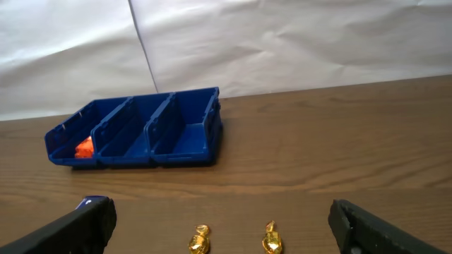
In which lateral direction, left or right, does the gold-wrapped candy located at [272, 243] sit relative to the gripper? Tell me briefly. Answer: Right, I think.
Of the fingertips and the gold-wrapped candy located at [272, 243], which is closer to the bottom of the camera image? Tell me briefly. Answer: The gold-wrapped candy located at [272, 243] is nearer the bottom of the camera image than the fingertips.
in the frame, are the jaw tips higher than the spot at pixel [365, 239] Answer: Yes.
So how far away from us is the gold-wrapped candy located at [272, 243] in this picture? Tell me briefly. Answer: Approximately 0.241 m.
